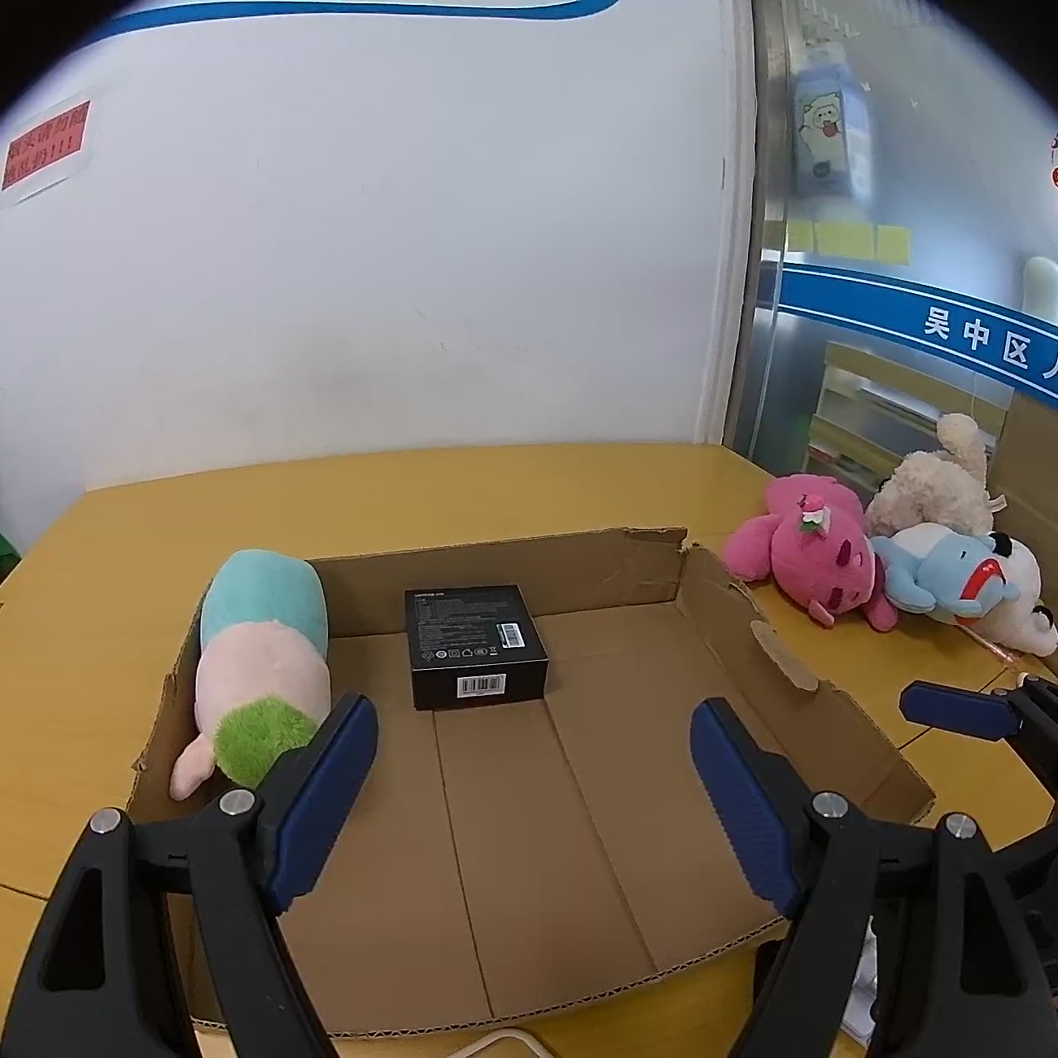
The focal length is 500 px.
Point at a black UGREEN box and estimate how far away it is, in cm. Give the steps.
Position in the image: (472, 640)
Edges: (410, 651), (540, 641)
Span in the image = √((540 − 410)² + (651 − 641)²) = 130 px
Actual span ≈ 9.7 cm
Depth = focal length × actual span / span in the image = 500 × 9.7 / 130 = 37.3 cm
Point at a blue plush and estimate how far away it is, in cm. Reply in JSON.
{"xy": [255, 585], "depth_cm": 29.1}
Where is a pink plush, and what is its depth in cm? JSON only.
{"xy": [811, 541], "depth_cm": 46.7}
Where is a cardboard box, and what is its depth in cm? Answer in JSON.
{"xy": [526, 857], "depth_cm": 26.1}
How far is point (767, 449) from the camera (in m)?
1.004
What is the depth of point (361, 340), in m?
0.749
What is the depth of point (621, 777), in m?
0.316
